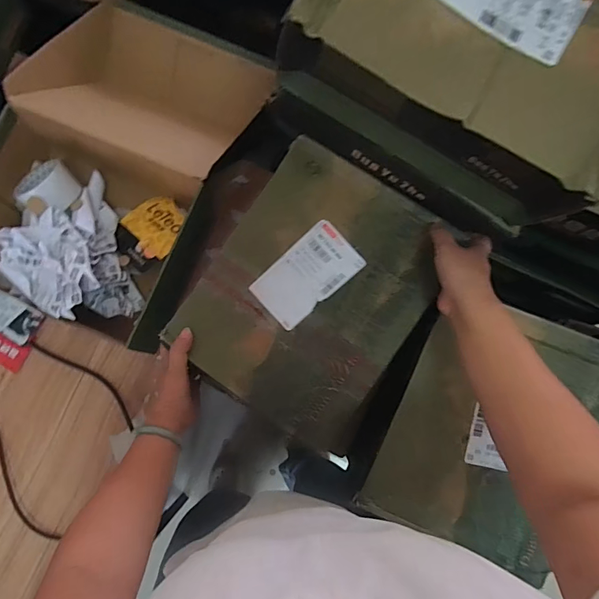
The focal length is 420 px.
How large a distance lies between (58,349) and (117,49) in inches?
20.36

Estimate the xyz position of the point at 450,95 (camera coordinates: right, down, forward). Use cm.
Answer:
(12.2, -16.6, 38.5)

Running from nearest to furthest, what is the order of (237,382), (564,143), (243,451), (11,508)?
1. (564,143)
2. (237,382)
3. (11,508)
4. (243,451)

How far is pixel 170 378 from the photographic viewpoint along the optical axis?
0.49 meters

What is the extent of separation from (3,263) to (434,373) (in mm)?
602

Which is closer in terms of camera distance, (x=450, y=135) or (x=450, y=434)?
(x=450, y=135)

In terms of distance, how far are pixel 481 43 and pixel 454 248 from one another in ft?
0.61

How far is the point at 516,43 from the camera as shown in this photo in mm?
398

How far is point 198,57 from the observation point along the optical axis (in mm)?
735

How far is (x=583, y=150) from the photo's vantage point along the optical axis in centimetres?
39.3

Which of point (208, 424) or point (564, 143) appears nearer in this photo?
point (564, 143)

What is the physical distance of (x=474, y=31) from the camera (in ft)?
1.29

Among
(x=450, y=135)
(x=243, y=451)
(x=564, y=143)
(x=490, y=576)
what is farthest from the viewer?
(x=243, y=451)

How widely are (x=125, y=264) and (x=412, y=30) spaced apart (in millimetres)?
468

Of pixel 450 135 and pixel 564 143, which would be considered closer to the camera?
pixel 564 143

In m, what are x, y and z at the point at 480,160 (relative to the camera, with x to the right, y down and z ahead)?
(0.177, -0.134, 0.458)

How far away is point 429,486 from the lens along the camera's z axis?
54.3cm

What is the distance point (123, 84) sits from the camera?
0.74 meters

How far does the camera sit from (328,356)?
1.695 ft

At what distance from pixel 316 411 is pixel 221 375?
12.4cm

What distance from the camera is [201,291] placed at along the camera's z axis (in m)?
0.52

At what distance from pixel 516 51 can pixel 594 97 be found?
0.253 feet

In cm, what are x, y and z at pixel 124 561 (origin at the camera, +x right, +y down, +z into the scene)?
(-16.4, 24.5, 35.3)
